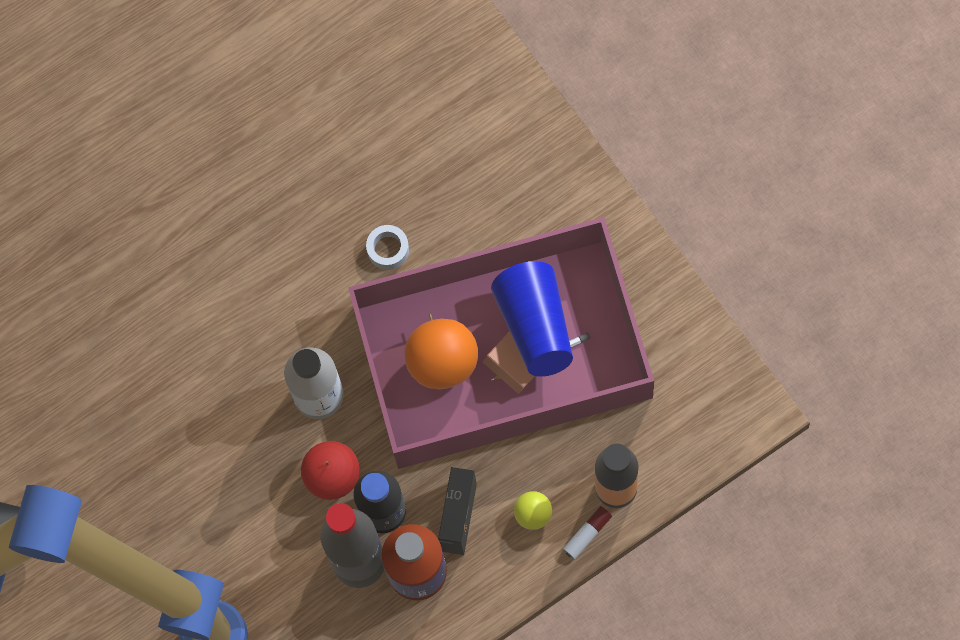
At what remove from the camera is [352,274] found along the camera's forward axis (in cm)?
319.4

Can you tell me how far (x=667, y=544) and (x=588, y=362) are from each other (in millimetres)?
951

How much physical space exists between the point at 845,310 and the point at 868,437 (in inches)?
7.79

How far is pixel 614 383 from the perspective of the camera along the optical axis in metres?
3.14

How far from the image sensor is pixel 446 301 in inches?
125.08

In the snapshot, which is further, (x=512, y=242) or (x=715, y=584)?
(x=715, y=584)

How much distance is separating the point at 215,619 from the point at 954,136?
1.73 metres

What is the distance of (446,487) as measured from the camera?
122.75 inches

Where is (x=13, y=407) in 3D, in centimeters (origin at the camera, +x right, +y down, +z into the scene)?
(-53.5, 10.0, 316.6)

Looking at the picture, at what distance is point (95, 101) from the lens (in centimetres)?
326.9

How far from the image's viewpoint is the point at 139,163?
10.644ft

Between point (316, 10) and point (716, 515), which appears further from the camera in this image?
point (716, 515)

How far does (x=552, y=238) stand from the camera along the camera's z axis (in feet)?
10.26

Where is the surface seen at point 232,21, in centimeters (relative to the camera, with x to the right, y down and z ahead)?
(-29.5, -35.5, 329.0)

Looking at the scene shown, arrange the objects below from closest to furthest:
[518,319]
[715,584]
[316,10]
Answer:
1. [518,319]
2. [316,10]
3. [715,584]

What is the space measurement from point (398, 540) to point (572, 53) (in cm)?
148.0

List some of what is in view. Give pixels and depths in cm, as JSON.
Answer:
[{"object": "bottle", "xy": [414, 562], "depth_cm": 297.2}]

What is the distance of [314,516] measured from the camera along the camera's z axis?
3.12 meters
